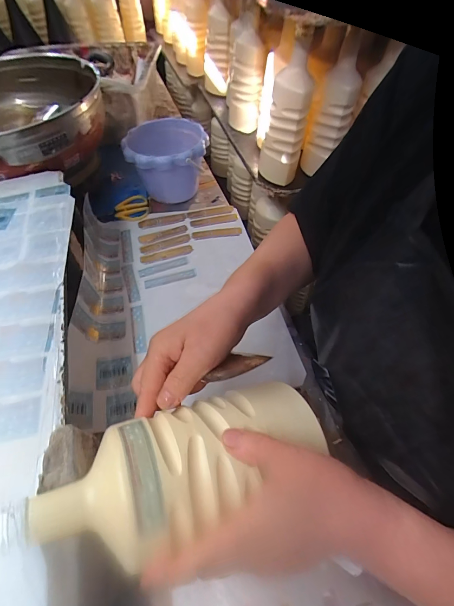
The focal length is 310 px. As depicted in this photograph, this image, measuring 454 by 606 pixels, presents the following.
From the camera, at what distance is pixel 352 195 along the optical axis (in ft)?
0.95

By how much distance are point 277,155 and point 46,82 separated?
19.43 inches

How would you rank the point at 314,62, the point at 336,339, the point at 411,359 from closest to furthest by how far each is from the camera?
the point at 411,359 < the point at 336,339 < the point at 314,62

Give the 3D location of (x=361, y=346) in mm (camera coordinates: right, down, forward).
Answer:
(122, 39, 284)

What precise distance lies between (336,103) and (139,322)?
50.4cm

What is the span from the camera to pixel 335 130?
573mm

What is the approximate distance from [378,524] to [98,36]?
1826mm

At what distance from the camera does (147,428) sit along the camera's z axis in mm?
244

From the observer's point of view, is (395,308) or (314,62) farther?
(314,62)

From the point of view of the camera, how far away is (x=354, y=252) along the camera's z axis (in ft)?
0.95

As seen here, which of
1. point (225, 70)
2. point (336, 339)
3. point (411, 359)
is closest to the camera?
point (411, 359)

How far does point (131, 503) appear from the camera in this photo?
19.9 cm

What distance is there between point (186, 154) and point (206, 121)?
792mm

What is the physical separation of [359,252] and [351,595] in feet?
1.04

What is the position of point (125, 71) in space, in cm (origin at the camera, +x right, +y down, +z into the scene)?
(-31.5, -71.7, 96.7)

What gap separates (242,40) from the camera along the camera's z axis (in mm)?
669

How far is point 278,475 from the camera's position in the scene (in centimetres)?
21.7

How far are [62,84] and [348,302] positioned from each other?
0.70 m

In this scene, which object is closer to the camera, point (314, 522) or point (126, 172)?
point (314, 522)

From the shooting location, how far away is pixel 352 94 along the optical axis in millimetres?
544

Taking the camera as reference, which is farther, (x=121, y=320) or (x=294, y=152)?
(x=294, y=152)

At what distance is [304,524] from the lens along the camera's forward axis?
0.21 metres

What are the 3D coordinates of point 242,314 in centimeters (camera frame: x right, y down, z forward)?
(1.5, 1.1, 28.6)
